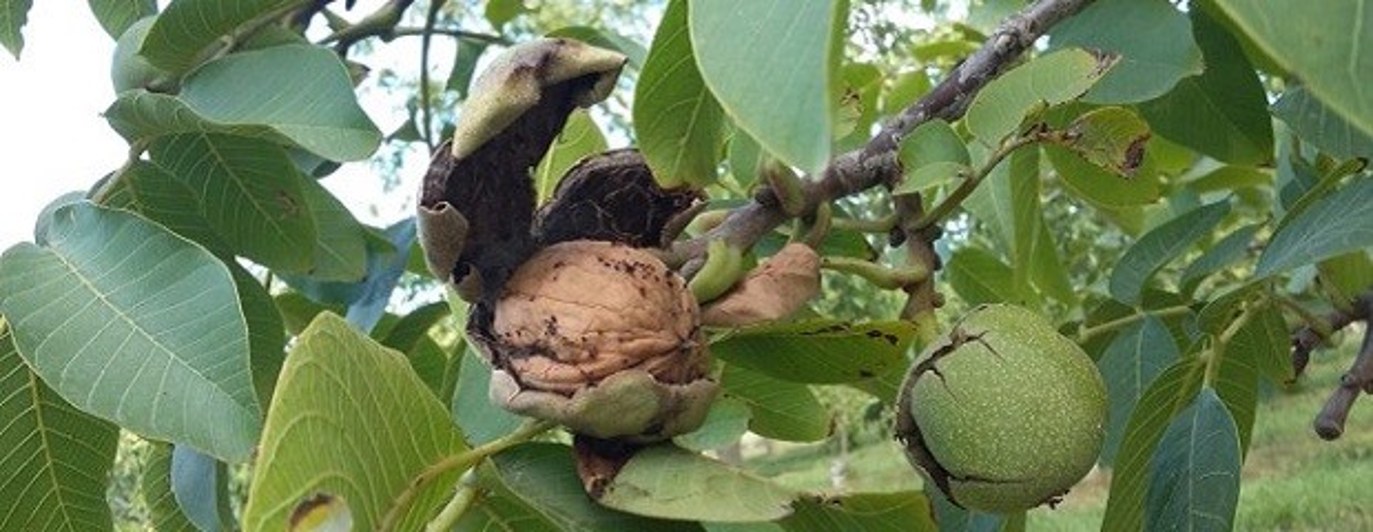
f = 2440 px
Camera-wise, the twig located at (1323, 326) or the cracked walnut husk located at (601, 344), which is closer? The cracked walnut husk
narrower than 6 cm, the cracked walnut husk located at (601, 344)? Yes
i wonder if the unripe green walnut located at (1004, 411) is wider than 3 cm Yes
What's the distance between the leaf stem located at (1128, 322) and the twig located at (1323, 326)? 5.6 cm
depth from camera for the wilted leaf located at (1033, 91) 55.7 cm
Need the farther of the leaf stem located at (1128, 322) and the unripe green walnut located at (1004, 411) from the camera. The leaf stem
